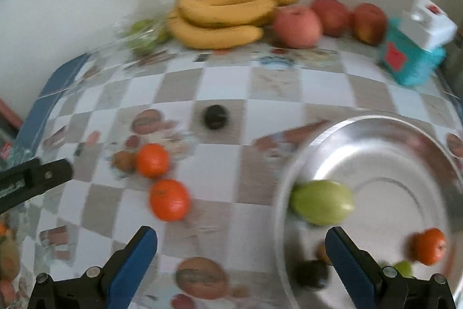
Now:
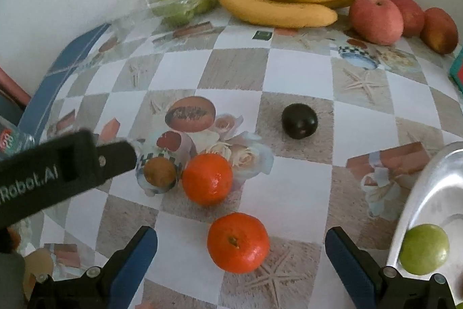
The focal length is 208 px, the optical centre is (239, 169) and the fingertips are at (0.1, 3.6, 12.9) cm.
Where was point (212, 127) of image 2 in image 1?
[160, 129]
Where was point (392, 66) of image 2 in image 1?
[308, 64]
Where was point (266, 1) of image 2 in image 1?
[205, 29]
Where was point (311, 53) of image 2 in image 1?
[234, 67]
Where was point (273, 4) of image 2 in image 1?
[210, 31]
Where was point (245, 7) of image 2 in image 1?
[190, 36]
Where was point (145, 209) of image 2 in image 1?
[115, 189]
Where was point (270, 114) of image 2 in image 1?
[200, 115]
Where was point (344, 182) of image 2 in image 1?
[250, 157]
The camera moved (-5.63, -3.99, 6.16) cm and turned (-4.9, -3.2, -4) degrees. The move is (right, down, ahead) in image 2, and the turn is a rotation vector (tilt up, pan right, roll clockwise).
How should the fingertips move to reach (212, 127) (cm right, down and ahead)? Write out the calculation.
Match in image 1: (160, 129)
Lens distortion: too large to triangulate
Depth ~ 18.1 cm
Right of the camera ~ -2.4 cm
Down from the camera ~ -3.8 cm
From the fingertips = (right, down, depth) - fingertips = (-2.4, -3.8, 18.1) - (0.1, 3.6, 12.9) = (-2.5, -7.4, 5.2) cm
Between the fingers? no
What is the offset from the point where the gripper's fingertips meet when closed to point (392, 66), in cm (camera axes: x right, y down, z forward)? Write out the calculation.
Match in image 1: (308, 64)
Lens distortion: too large to triangulate
Depth ~ 17.0 cm
Right of the camera ~ 17.7 cm
Down from the camera ~ -11.9 cm
From the fingertips = (right, down, depth) - fingertips = (17.7, -11.9, 17.0) - (0.1, 3.6, 12.9) = (17.6, -15.5, 4.1) cm
Between the fingers? no
